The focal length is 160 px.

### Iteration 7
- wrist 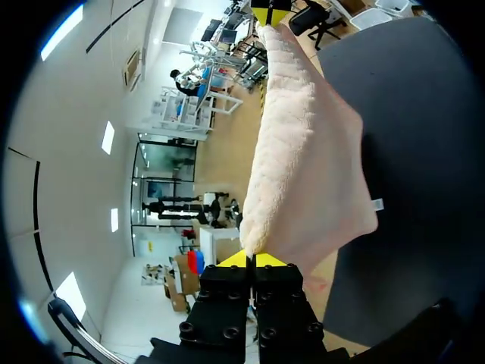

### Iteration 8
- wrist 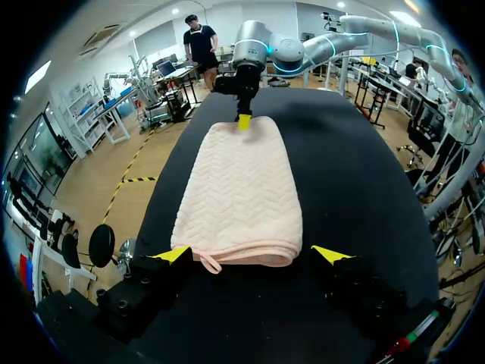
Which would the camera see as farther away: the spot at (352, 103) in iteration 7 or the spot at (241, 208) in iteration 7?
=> the spot at (241, 208) in iteration 7
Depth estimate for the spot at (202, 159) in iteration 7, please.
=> 4.19 m
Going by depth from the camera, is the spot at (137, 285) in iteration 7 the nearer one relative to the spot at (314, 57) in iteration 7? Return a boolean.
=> false
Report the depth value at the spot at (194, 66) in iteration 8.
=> 1.63 m
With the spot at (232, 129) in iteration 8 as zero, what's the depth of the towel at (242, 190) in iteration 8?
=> -0.11 m
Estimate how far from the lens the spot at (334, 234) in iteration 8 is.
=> 0.24 m
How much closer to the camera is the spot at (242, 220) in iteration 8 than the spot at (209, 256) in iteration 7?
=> 1.23 m
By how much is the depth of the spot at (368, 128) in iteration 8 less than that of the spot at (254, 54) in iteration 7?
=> 1.23 m
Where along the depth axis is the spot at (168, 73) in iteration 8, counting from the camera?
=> 1.52 m
